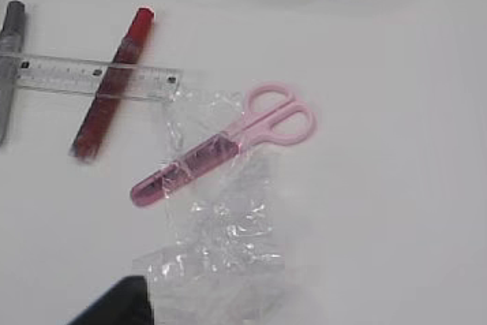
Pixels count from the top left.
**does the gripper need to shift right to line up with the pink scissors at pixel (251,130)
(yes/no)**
no

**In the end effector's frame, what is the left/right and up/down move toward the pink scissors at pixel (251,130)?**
left by 41 millimeters and down by 89 millimeters

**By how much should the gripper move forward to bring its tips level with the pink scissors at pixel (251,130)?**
approximately 291 millimeters

